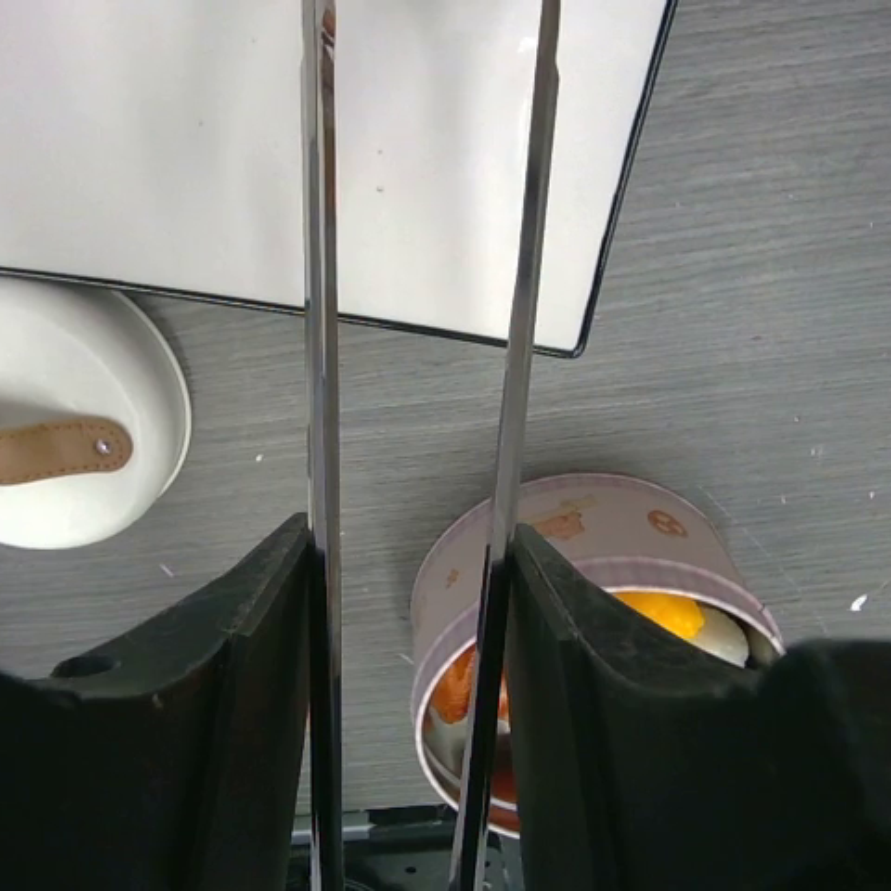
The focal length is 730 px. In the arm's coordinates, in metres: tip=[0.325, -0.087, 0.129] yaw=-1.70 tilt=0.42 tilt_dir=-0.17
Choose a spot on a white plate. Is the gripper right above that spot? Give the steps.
White plate: at (101, 140)
Going straight down, the gripper lands at: (404, 348)
Error right in the picture ≈ -0.084 m
Error up in the picture ≈ 0.068 m
Picture right, in the arm's axes = (cos(yaw), sin(yaw)) = (cos(-1.70), sin(-1.70)) = (-0.129, -0.992)
Picture up, in the arm's axes = (-sin(yaw), cos(yaw)) = (0.992, -0.129)
Move = error right × picture right + error up × picture up = -0.084 × (-0.129, -0.992) + 0.068 × (0.992, -0.129) = (0.078, 0.075) m
Target = tip + move = (0.325, -0.087) + (0.078, 0.075) = (0.403, -0.012) m
Length of the move = √(0.078² + 0.075²) = 0.108 m
Lined up (within 0.02 m)? 0.108 ≥ 0.02, so no
